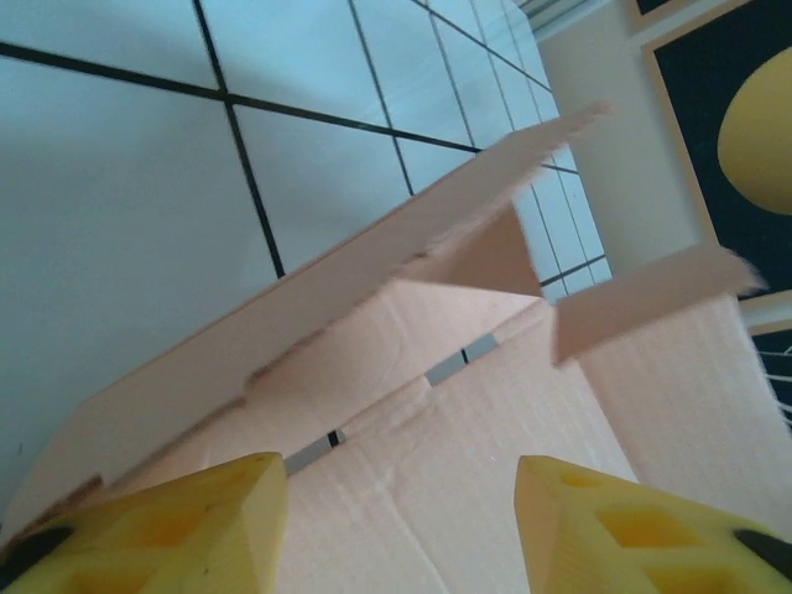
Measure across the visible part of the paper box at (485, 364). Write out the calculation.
Actual size ~ 15.4 cm
Opposite edges: (43, 455), (739, 313)
Apparent size = sqrt((739 - 43)**2 + (455 - 313)**2) = 710 px
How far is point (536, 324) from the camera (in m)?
0.12
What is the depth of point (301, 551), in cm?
11.0
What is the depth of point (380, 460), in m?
0.11
